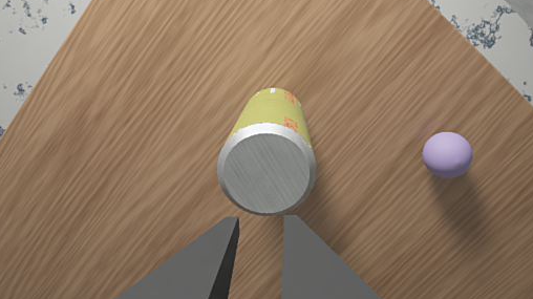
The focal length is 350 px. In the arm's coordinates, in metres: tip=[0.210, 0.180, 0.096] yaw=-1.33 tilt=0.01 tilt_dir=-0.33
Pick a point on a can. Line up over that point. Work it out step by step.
Can: pixel (268, 155)
Where the gripper would land: (269, 158)
Gap right in the picture ≈ -0.001 m
Gap up in the picture ≈ 0.001 m
Picture right, in the arm's axes = (cos(yaw), sin(yaw)) = (cos(-1.33), sin(-1.33)) = (0.238, -0.971)
Picture up, in the arm's axes = (-sin(yaw), cos(yaw)) = (0.971, 0.238)
Move = gap right * picture right + gap up * picture up = -0.001 * (0.238, -0.971) + 0.001 * (0.971, 0.238) = (0.001, 0.001) m
New position = tip + move = (0.210, 0.180) + (0.001, 0.001) = (0.211, 0.181) m
Distance to move = sqrt(0.001^2 + 0.001^2) = 0.001 m
Lined up to begin with (within 0.02 m)? 0.001 < 0.02, so yes
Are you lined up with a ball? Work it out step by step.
Ball: pixel (447, 154)
Where the gripper would land: (269, 158)
Gap right in the picture ≈ 0.139 m
Gap up in the picture ≈ -0.036 m
Picture right, in the arm's axes = (cos(yaw), sin(yaw)) = (cos(-1.33), sin(-1.33)) = (0.238, -0.971)
Picture up, in the arm's axes = (-sin(yaw), cos(yaw)) = (0.971, 0.238)
Move = gap right * picture right + gap up * picture up = 0.139 * (0.238, -0.971) + (-0.036) * (0.971, 0.238) = (-0.002, -0.144) m
New position = tip + move = (0.210, 0.180) + (-0.002, -0.144) = (0.208, 0.036) m
Distance to move = sqrt((-0.002)^2 + (-0.144)^2) = 0.144 m
Lined up (within 0.02 m)? 0.144 >= 0.02, so no
